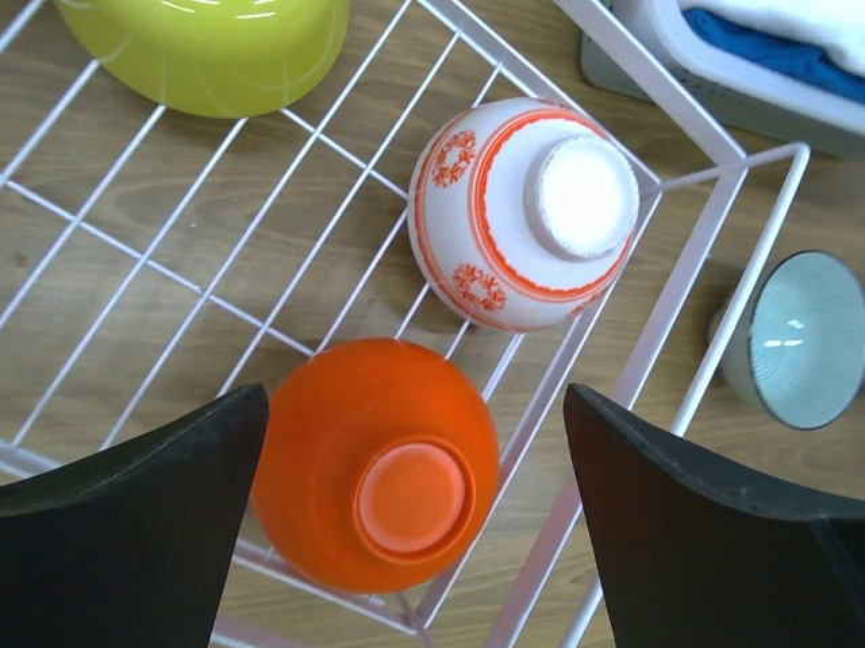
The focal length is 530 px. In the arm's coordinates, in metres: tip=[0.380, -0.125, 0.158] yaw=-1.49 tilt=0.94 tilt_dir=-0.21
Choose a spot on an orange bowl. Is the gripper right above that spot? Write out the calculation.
Orange bowl: at (379, 473)
Going straight down, the gripper lands at: (365, 381)
Error right in the image ≈ 0.000 m
Error up in the image ≈ -0.031 m
Image right, in the arm's axes = (cos(yaw), sin(yaw)) = (cos(-1.49), sin(-1.49)) = (0.081, -0.997)
Image up, in the arm's axes = (-sin(yaw), cos(yaw)) = (0.997, 0.081)
Move = error right × image right + error up × image up = 0.000 × (0.081, -0.997) + (-0.031) × (0.997, 0.081) = (-0.031, -0.003) m
Target = tip + move = (0.380, -0.125) + (-0.031, -0.003) = (0.349, -0.128) m
Distance to move = √((-0.031)² + (-0.003)²) = 0.031 m
Lined up (within 0.02 m)? 0.031 ≥ 0.02, so no
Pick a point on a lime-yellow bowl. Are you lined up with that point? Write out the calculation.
Lime-yellow bowl: at (203, 49)
Going straight down, the gripper lands at: (365, 381)
Error right in the image ≈ -0.058 m
Error up in the image ≈ 0.116 m
Image right, in the arm's axes = (cos(yaw), sin(yaw)) = (cos(-1.49), sin(-1.49)) = (0.081, -0.997)
Image up, in the arm's axes = (-sin(yaw), cos(yaw)) = (0.997, 0.081)
Move = error right × image right + error up × image up = -0.058 × (0.081, -0.997) + 0.116 × (0.997, 0.081) = (0.111, 0.067) m
Target = tip + move = (0.380, -0.125) + (0.111, 0.067) = (0.491, -0.058) m
Distance to move = √(0.111² + 0.067²) = 0.130 m
Lined up (within 0.02 m)? 0.130 ≥ 0.02, so no
